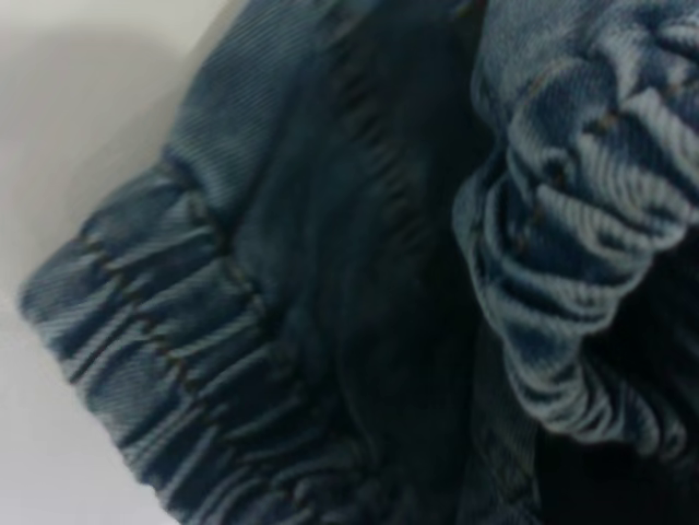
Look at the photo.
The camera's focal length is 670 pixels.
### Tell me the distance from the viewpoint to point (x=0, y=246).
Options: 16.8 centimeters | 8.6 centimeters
16.8 centimeters

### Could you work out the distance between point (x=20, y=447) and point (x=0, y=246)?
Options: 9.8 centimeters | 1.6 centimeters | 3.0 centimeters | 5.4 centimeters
5.4 centimeters

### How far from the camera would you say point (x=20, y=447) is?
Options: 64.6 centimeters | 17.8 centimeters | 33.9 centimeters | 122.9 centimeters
17.8 centimeters

